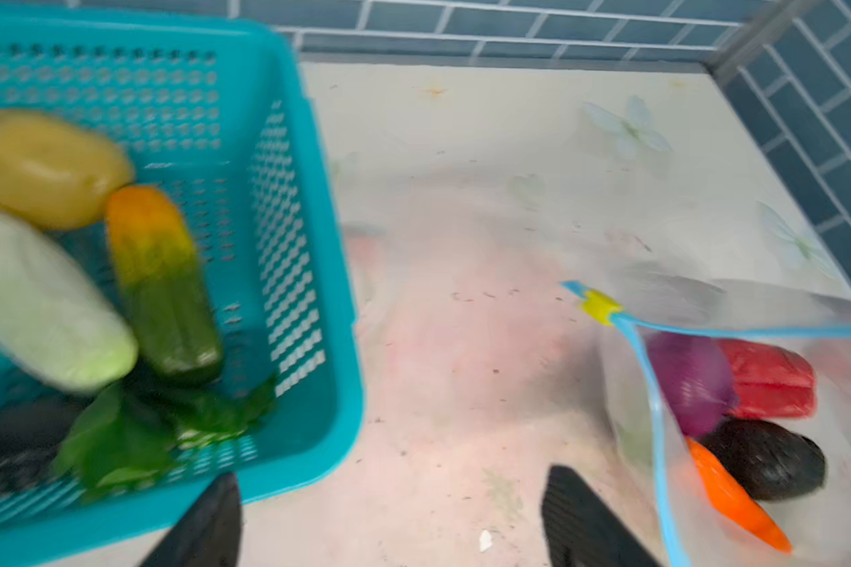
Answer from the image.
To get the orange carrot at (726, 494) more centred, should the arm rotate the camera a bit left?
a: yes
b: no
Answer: b
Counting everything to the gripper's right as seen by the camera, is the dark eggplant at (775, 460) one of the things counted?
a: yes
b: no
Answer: a
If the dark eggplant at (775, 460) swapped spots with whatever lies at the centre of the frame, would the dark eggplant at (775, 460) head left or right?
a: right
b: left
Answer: b
